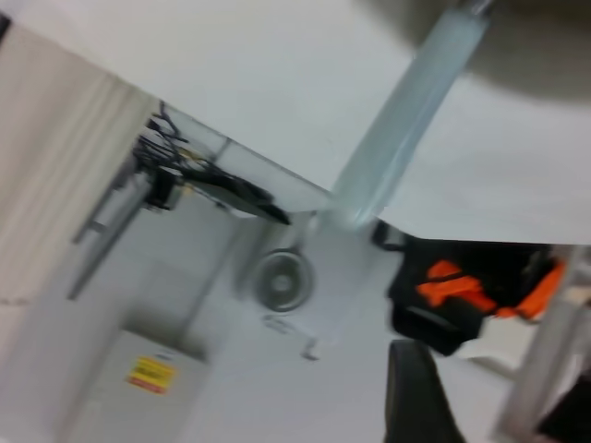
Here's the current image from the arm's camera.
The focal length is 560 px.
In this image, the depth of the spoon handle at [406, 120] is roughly nine inches.
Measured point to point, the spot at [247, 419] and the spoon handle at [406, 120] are one hundred thirty-six inches apart.
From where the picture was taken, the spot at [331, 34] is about fourteen inches away.
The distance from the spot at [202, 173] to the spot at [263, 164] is twenty-four inches.
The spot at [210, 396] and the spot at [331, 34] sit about one hundred thirty-one inches from each other.
